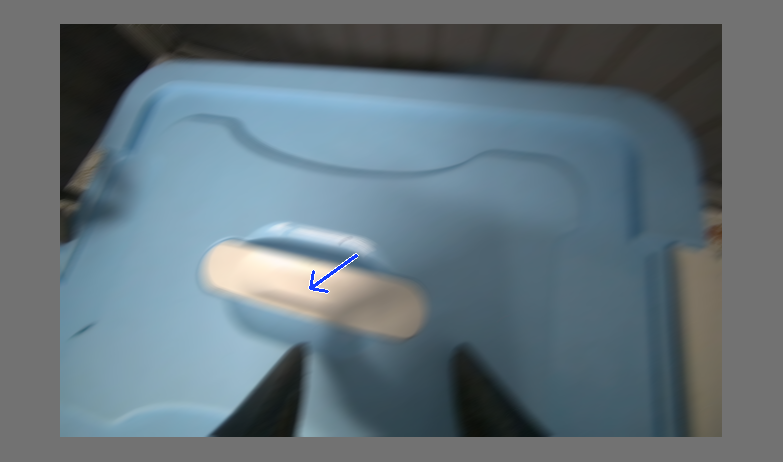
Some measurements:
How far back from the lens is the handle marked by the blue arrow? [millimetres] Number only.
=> 109
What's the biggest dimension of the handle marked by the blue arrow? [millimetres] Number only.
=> 113
